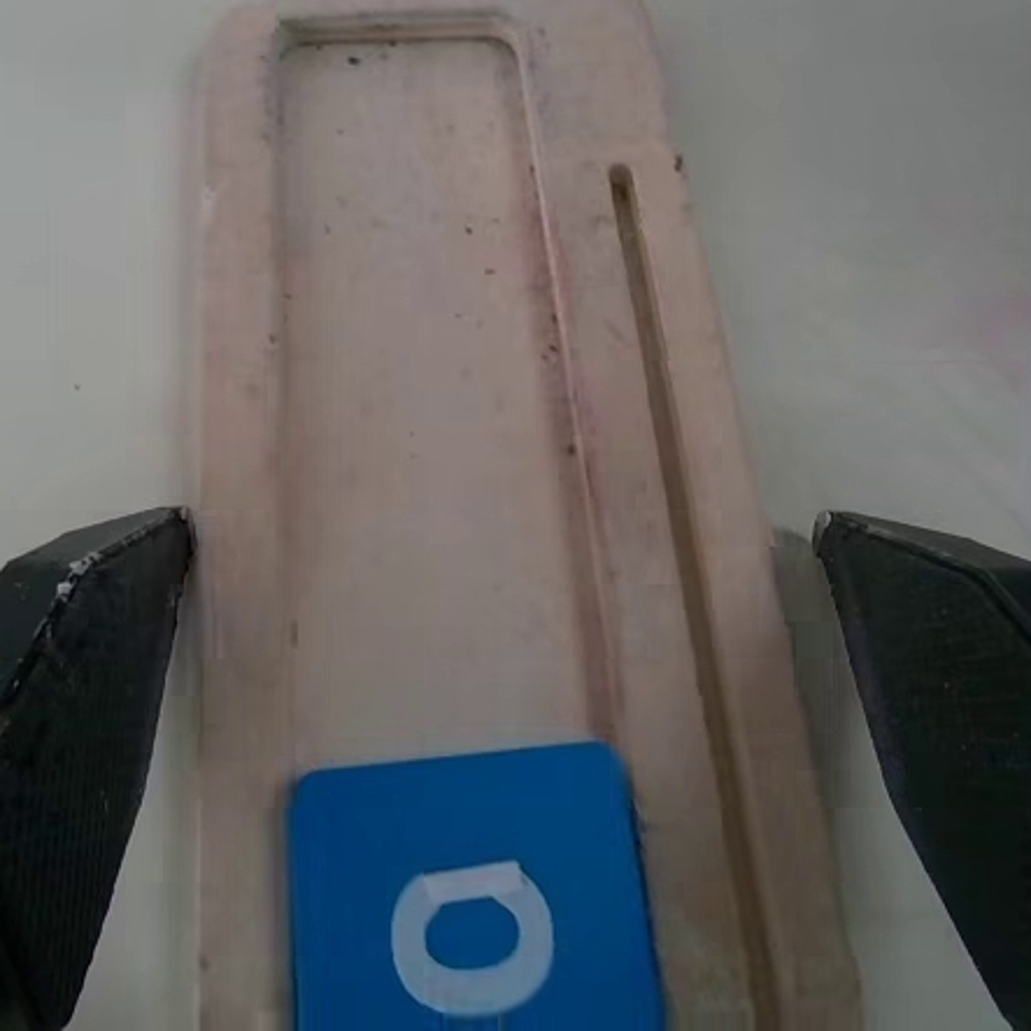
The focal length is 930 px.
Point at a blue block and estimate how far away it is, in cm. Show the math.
Pixel: (466, 890)
Endpoints: (293, 902), (644, 885)
Span in pixels = √((644 − 293)² + (902 − 885)²) = 351 px
Physical span ≈ 3.2 cm
Depth = focal length × physical span / span in pixels = 930 × 3.2 / 351 = 8.5 cm
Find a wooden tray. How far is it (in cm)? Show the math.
Pixel: (482, 529)
Endpoints: (201, 510), (757, 510)
Span in pixels = 757 − 201 = 556 px
Physical span ≈ 5.9 cm
Depth = focal length × physical span / span in pixels = 930 × 5.9 / 556 = 9.9 cm
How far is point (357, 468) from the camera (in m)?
0.103
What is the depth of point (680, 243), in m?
0.110
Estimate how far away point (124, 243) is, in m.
0.114
